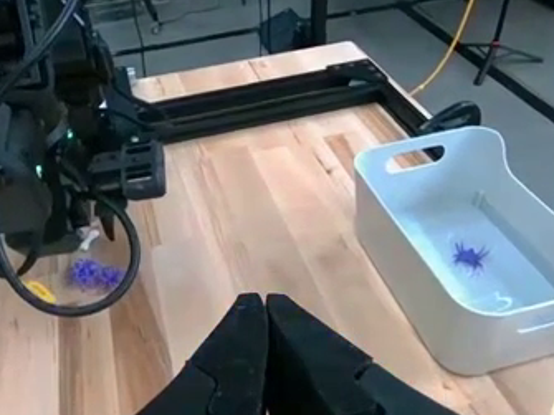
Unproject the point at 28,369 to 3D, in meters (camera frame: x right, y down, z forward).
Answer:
(-0.197, 0.129, 0.401)

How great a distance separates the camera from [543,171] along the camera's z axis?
6.480ft

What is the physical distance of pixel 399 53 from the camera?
108.11 inches

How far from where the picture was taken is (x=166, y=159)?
2.036 feet

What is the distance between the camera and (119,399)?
0.382 metres

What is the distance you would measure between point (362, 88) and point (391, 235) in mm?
324

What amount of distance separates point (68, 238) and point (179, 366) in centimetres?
13.0

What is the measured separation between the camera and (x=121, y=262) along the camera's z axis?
19.38 inches

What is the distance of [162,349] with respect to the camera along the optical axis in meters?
0.418

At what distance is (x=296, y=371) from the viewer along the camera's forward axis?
0.076 metres

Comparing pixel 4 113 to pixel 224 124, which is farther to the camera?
pixel 224 124

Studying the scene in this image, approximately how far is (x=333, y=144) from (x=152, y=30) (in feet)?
8.530

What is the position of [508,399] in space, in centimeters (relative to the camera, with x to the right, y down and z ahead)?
(16.0, 13.4, 38.6)

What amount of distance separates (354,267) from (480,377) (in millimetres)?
136

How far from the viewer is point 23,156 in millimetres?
310

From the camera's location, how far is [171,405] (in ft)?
0.197

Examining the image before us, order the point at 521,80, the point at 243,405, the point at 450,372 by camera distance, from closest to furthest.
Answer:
the point at 243,405 → the point at 450,372 → the point at 521,80

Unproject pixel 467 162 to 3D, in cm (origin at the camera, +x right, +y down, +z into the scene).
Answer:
(17.1, -4.0, 50.9)

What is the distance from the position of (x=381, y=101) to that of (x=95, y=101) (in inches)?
13.85

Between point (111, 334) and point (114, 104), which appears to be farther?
point (114, 104)

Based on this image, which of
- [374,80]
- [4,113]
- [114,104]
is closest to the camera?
[4,113]

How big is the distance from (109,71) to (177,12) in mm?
2731

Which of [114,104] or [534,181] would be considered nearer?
[114,104]
